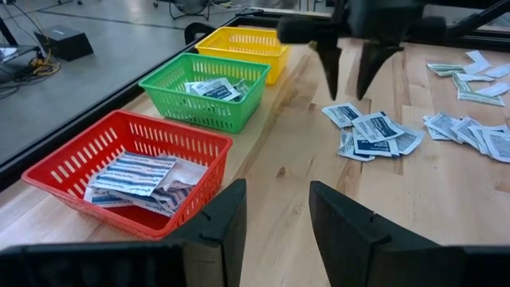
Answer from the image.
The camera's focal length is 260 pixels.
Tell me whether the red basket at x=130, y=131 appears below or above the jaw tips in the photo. In the photo, the red basket at x=130, y=131 is above the jaw tips.
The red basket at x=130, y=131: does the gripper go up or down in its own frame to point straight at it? In the tool frame, the vertical direction toward the red basket at x=130, y=131 is down.
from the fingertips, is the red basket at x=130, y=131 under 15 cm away No.
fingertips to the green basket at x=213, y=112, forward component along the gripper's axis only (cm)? Along where the gripper points, the separation between its tips and the green basket at x=213, y=112 is 22.5 cm.
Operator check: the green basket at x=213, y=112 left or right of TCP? With the gripper as reference, the green basket at x=213, y=112 sits to the left.
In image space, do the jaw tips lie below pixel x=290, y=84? Yes.
